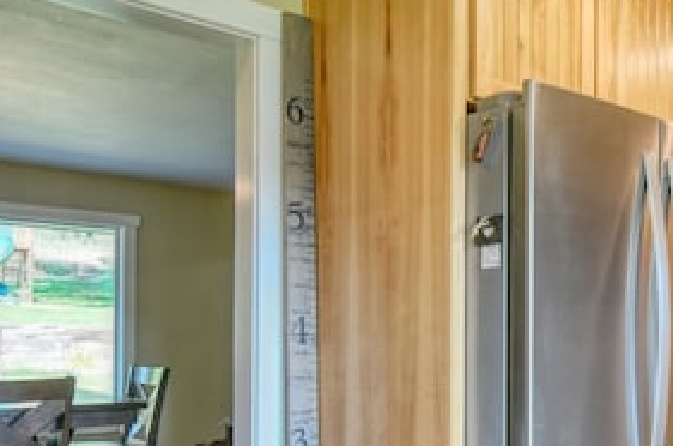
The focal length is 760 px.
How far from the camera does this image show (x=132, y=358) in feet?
19.6

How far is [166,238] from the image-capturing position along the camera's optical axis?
20.6ft

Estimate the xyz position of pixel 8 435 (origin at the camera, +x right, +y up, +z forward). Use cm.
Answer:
(-136, -91, 338)

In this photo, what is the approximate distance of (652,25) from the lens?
85.9 inches

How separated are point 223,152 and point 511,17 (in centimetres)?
352

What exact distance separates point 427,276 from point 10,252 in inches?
183

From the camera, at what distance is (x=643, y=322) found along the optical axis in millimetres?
1662

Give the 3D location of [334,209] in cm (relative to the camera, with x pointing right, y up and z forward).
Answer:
(0, 3, 210)

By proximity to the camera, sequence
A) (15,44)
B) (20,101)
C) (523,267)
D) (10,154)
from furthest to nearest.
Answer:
(10,154)
(20,101)
(15,44)
(523,267)

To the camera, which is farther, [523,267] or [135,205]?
[135,205]

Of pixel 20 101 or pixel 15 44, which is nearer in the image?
pixel 15 44

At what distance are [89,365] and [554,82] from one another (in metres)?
4.85

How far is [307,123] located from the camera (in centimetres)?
219

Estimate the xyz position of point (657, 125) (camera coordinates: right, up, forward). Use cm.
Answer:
(77, 23, 177)

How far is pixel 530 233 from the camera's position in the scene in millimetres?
1546

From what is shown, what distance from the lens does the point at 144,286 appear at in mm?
6124

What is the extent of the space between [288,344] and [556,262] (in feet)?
2.69

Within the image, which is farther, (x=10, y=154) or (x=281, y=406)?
(x=10, y=154)

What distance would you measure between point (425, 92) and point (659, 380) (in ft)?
2.85

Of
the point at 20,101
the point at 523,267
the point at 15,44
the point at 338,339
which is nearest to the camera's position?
the point at 523,267

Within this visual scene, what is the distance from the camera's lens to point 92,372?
5905 millimetres

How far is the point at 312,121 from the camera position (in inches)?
86.6

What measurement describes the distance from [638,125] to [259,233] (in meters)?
1.01
